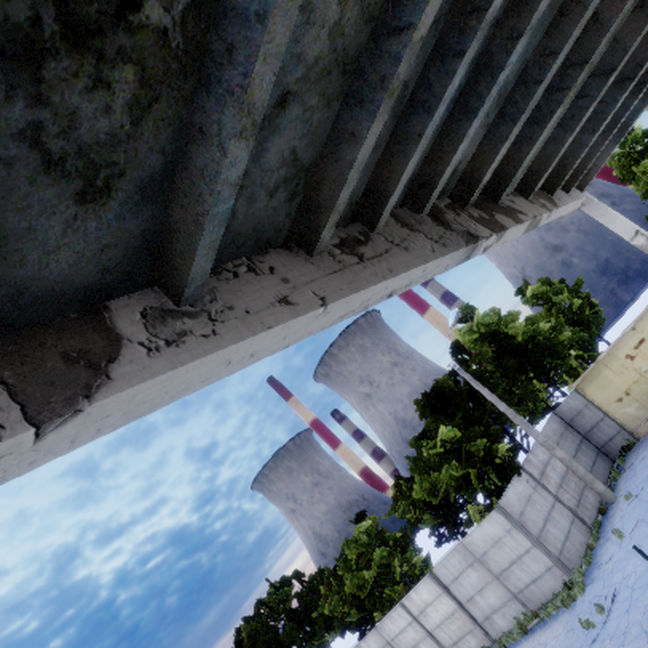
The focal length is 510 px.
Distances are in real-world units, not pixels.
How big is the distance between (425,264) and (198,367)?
257 cm

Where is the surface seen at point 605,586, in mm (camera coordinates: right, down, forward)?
(9196, 8474, 16011)

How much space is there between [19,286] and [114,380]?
580 millimetres

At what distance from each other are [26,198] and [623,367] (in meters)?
26.1

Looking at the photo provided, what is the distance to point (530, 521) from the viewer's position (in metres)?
19.6

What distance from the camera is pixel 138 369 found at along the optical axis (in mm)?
2583

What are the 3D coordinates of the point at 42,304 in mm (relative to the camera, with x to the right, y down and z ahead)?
(-1321, -106, 2614)

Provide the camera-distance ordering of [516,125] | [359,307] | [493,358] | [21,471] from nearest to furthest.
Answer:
1. [21,471]
2. [359,307]
3. [516,125]
4. [493,358]

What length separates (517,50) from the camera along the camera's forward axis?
14.8 ft

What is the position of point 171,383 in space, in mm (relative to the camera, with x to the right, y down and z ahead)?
(-756, 296, 2738)

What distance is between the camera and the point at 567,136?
23.9 ft

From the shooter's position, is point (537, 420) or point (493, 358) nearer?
point (537, 420)

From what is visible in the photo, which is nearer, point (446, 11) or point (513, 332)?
point (446, 11)

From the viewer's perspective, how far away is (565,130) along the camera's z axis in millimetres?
7287

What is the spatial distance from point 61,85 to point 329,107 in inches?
70.9

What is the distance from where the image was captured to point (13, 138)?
1.96 m

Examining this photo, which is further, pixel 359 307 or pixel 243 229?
pixel 359 307

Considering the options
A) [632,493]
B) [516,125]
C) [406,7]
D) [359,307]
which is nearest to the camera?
[406,7]

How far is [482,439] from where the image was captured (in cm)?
2283

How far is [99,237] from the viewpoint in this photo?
8.52 ft

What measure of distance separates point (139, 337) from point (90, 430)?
497 millimetres

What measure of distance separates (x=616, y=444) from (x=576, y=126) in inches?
869

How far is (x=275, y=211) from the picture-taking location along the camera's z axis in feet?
12.1
